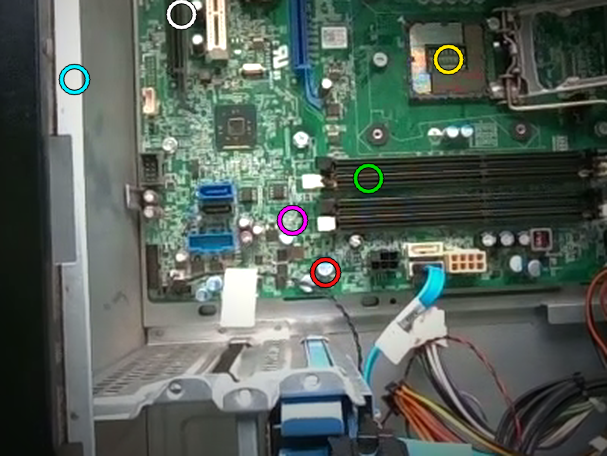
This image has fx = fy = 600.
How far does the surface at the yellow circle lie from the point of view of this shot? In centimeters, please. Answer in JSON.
{"result_cm": 30.8}
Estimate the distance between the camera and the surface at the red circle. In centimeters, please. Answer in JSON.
{"result_cm": 29.3}
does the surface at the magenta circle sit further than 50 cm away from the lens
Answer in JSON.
{"result": false}
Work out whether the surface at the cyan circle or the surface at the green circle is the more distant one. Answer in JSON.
{"result": "surface at the green circle"}
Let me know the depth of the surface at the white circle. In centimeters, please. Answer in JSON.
{"result_cm": 30.1}
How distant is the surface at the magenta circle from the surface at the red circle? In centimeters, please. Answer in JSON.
{"result_cm": 3.2}
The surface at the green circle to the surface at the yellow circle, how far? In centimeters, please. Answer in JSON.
{"result_cm": 7.6}
